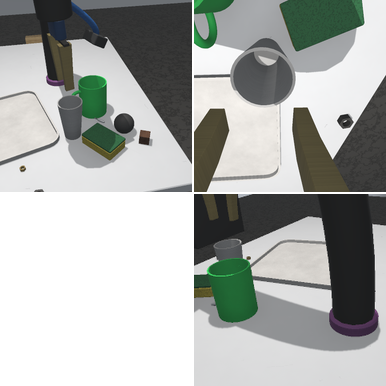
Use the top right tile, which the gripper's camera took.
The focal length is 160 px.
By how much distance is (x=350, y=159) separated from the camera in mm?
1647

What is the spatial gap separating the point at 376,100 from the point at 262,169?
1207 millimetres

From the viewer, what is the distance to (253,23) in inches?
9.11

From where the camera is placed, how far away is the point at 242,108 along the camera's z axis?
297mm

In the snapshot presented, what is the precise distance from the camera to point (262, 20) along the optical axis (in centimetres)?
23.1

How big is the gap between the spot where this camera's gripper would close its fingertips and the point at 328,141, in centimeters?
29.0

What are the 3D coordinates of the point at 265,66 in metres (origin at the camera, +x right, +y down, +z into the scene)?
(-0.041, -0.048, 0.256)

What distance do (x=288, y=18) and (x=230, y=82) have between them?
14.3 centimetres

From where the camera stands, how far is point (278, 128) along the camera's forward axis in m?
0.318

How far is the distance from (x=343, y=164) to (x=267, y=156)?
5.099 ft

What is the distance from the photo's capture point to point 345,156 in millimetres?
1618

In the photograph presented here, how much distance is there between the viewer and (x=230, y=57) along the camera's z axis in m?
0.251

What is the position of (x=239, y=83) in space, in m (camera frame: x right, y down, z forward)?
(-0.055, -0.014, 0.171)

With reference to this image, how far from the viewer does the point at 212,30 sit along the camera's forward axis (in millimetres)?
199

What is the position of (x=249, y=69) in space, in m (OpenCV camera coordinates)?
(-0.055, -0.036, 0.212)

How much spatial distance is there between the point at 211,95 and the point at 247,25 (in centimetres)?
13.7

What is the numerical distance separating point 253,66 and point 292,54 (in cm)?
6.9

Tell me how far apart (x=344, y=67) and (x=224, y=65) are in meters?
0.204

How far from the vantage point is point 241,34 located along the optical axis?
0.237 metres
